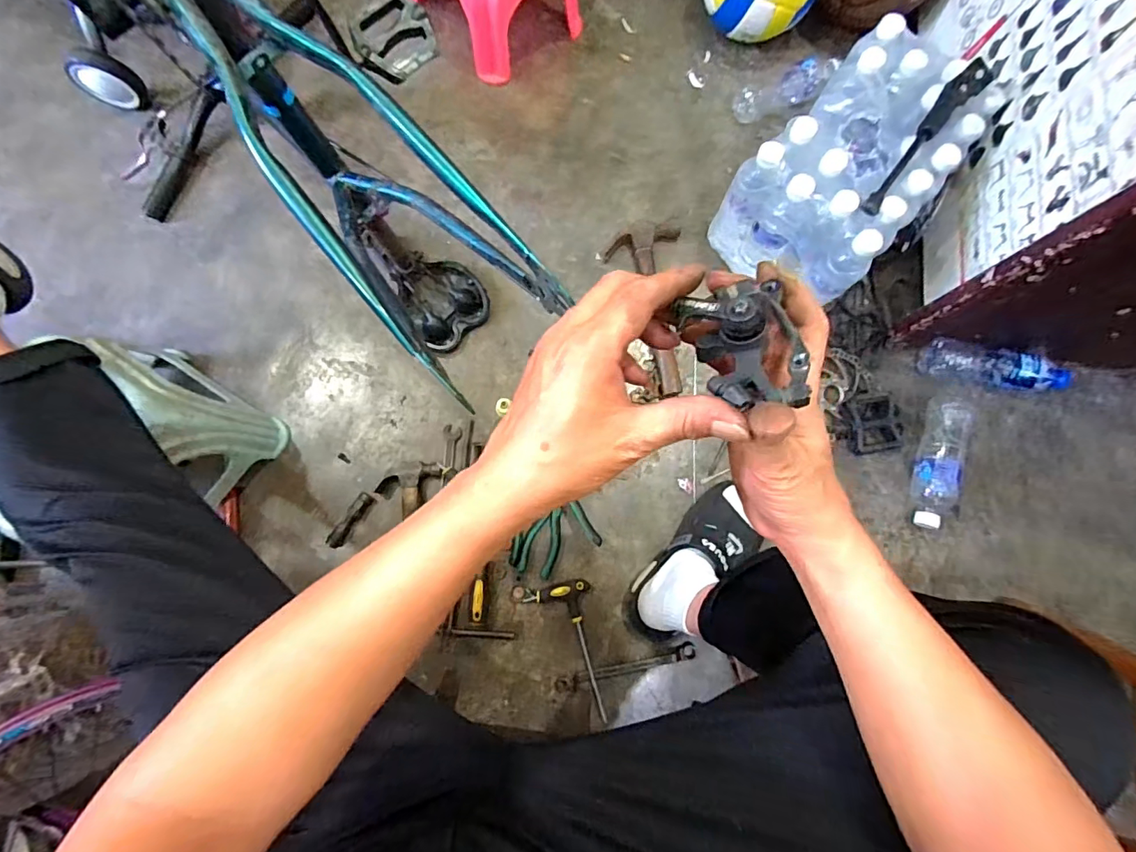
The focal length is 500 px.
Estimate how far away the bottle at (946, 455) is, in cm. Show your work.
Edge pixels: (952, 397), (927, 529)
Actual span across the view ≈ 21.6 cm
Span in the image = √((952 - 927)² + (529 - 397)²) = 134 px
Distance from the camera = focal length · actual span / span in the image = 500 · 21.6 / 134 = 80.6 cm
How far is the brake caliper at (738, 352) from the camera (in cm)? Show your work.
Edge pixels: (667, 308), (808, 404)
Actual span across the view ≈ 9.2 cm
Span in the image = √((808 - 667)² + (404 - 308)²) = 171 px
Distance from the camera = focal length · actual span / span in the image = 500 · 9.2 / 171 = 26.9 cm
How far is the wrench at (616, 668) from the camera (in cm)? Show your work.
Edge pixels: (555, 687), (695, 648)
Actual span across the view ≈ 21.5 cm
Span in the image = √((695 - 555)² + (687 - 648)²) = 145 px
Distance from the camera = focal length · actual span / span in the image = 500 · 21.5 / 145 = 74.1 cm
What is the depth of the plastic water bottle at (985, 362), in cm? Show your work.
Edge pixels: (919, 354), (1073, 380)
Actual span across the view ≈ 26.0 cm
Span in the image = √((1073 - 919)² + (380 - 354)²) = 156 px
Distance from the camera = focal length · actual span / span in the image = 500 · 26.0 / 156 = 83.3 cm
